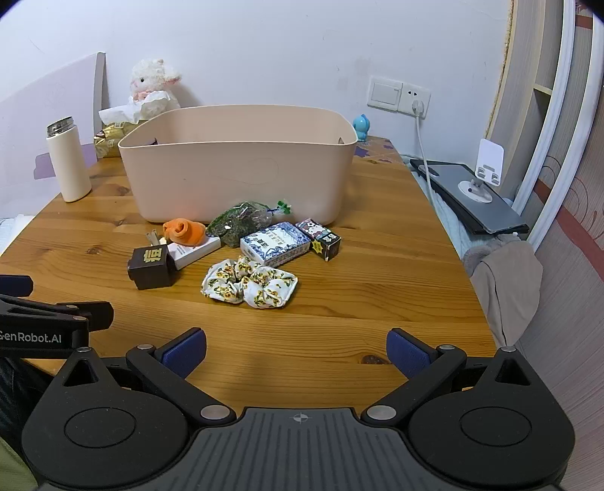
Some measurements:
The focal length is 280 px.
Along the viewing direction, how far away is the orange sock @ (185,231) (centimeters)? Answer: 28.2
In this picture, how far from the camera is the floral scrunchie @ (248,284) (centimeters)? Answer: 26.1
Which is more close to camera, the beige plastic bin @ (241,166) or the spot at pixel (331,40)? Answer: beige plastic bin @ (241,166)
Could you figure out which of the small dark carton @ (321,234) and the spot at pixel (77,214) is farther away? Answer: spot at pixel (77,214)
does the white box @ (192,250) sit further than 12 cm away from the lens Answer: Yes.
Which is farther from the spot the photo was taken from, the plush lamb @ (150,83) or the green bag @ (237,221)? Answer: plush lamb
